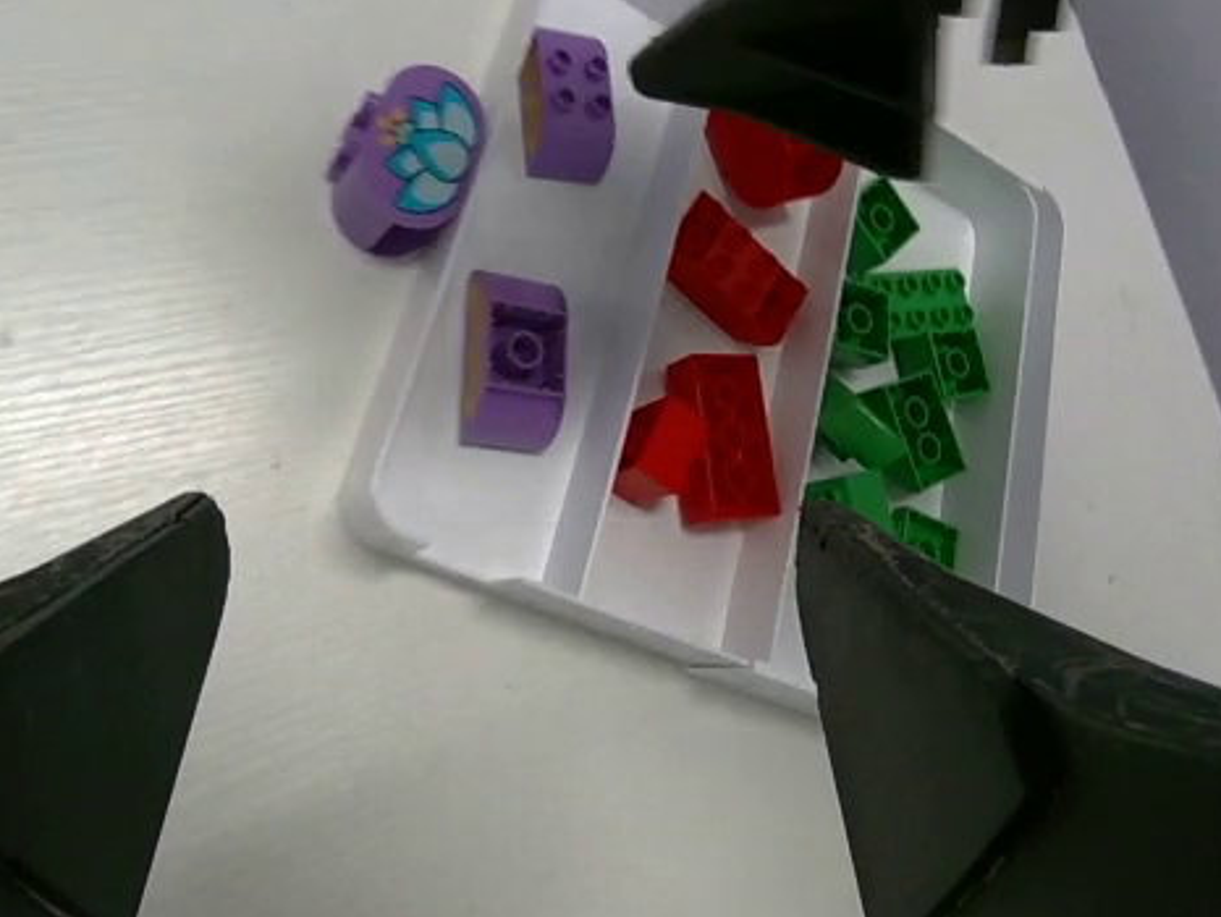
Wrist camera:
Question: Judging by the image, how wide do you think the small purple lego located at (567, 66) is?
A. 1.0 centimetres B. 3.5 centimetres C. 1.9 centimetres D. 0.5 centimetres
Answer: B.

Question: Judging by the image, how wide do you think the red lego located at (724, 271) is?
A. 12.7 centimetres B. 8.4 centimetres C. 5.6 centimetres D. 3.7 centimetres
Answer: D.

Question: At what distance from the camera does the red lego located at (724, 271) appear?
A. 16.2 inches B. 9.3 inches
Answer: A.

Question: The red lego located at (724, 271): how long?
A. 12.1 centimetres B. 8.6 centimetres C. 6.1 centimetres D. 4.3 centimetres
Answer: C.

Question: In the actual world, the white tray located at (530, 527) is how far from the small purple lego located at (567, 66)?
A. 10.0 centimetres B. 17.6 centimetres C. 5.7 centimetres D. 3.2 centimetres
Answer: B.

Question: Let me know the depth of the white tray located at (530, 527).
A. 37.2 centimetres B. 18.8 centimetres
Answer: A.

